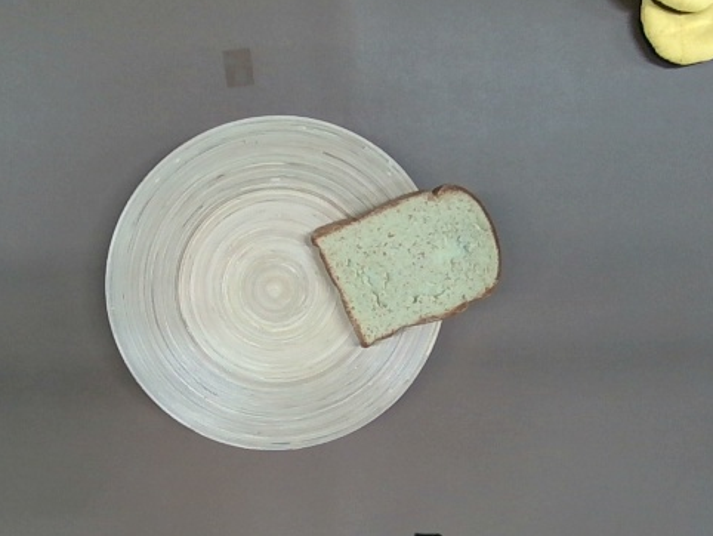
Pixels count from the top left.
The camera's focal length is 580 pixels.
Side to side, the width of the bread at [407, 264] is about 139mm.
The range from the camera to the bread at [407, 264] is 493mm.
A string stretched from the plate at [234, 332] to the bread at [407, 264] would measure 172mm.
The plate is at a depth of 546mm.
